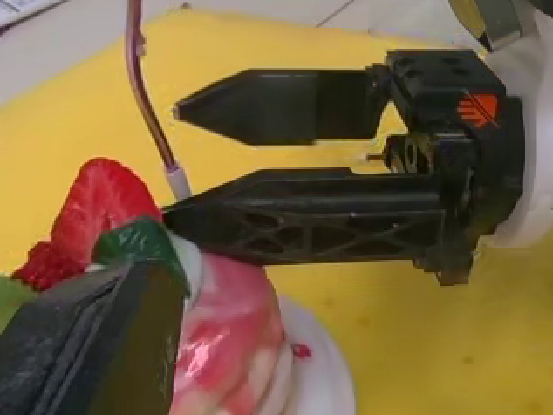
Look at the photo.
Question: Depth estimate for the surface at (180, 211), please. Report lengths in inches.
Answer: 7.7

Question: From where this photo was taken, how far away is the surface at (368, 299)? Report lengths in inches.
Answer: 11.3

Question: What distance separates the surface at (245, 185) from the surface at (306, 81)? Report lengths in inches.
Answer: 2.2

Question: I want to know how far the surface at (77, 229) is from the camera. Report lengths in inches.
Answer: 7.6

